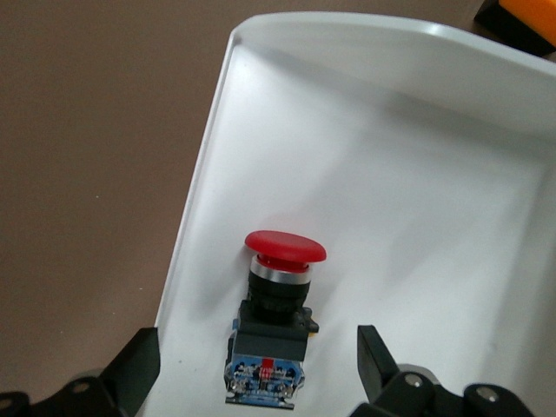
1. Estimate the camera's range to the red-capped button. Roughly is fine. Write "NOT_FOUND" for anything that's not in the picture.
The distance between the camera and the red-capped button comes out to 15 centimeters.
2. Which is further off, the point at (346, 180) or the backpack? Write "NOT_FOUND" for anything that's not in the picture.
NOT_FOUND
